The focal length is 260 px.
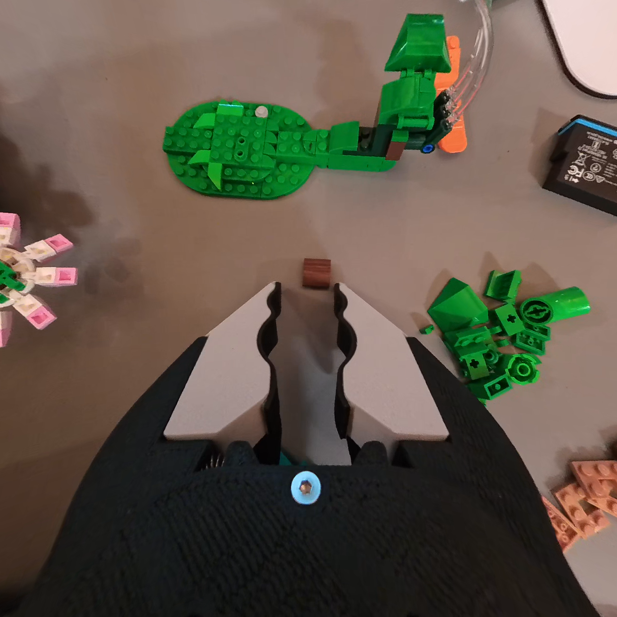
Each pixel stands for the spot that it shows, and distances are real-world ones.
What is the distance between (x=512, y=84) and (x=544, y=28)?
0.047 m

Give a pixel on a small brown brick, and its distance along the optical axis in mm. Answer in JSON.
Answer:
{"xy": [316, 273], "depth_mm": 151}

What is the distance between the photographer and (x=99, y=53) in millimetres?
183

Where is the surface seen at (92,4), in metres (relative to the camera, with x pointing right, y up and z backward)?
(-0.158, 0.221, -0.188)

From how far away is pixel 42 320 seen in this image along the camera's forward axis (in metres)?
0.120

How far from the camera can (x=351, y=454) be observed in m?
0.144

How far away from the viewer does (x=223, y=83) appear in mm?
176

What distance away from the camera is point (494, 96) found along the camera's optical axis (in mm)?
166

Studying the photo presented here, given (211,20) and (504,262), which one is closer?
(504,262)

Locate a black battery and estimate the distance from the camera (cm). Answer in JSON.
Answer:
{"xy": [584, 167], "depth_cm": 14.6}

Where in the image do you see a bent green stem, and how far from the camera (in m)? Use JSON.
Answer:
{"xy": [411, 103], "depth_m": 0.117}

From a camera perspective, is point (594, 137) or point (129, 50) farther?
point (129, 50)

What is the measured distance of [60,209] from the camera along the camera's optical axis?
0.558 feet

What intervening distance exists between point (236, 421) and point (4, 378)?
191mm

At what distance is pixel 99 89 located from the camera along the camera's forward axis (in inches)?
7.07

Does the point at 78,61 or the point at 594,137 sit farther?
the point at 78,61

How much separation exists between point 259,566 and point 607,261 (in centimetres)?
22.2

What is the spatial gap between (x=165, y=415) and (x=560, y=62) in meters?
0.291

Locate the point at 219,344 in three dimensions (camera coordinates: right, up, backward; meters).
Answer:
(-0.031, -0.013, -0.091)

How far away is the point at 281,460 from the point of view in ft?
0.463
